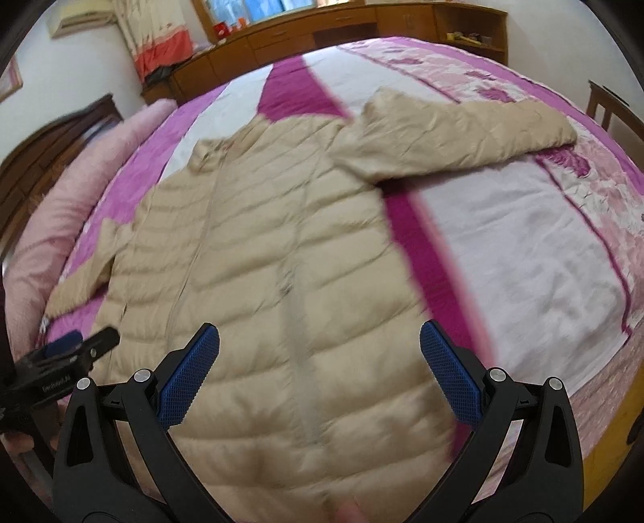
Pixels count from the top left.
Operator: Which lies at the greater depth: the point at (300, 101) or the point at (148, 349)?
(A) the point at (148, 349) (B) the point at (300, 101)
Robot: B
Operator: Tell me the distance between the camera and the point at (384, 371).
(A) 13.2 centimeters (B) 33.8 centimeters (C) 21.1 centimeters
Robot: A
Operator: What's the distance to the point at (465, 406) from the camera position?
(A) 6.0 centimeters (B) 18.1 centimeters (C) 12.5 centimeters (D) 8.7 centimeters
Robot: A
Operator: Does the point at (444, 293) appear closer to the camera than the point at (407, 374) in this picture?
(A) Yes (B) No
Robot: B
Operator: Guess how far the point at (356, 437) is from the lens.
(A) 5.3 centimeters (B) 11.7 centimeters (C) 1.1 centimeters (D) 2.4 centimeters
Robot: B
